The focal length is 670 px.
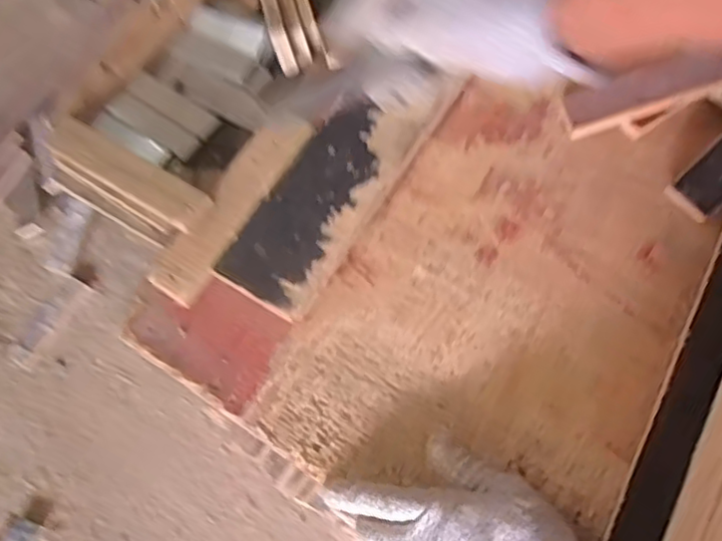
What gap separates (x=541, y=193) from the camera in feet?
1.83

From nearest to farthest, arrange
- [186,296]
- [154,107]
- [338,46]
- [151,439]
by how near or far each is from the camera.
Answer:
[338,46] < [186,296] < [154,107] < [151,439]

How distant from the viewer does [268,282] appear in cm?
54.3

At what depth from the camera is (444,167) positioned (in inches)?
22.85

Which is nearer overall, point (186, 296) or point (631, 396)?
point (631, 396)

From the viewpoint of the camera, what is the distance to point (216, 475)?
116.0 centimetres

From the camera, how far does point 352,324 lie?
53.8cm

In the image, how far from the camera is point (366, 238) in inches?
22.00

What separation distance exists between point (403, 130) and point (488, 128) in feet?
0.24

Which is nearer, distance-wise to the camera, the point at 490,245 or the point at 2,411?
the point at 490,245

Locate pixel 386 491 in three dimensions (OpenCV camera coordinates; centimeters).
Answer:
(1.7, 15.3, 47.0)

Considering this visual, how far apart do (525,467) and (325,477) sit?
14.6 centimetres

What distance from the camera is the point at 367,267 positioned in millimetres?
554

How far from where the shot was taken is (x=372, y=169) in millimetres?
565

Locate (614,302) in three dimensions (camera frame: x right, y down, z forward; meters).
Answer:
(0.191, 0.024, 0.517)

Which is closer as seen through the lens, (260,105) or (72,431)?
(260,105)

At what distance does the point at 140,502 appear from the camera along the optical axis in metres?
1.14

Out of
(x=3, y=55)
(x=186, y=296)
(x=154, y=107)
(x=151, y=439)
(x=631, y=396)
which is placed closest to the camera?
(x=631, y=396)

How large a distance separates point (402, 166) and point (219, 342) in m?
0.21

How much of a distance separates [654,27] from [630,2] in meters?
0.02

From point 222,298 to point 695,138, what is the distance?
0.41 m

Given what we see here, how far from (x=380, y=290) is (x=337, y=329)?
47 millimetres

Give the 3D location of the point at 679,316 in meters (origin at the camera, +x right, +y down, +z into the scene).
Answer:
(0.237, 0.034, 0.514)
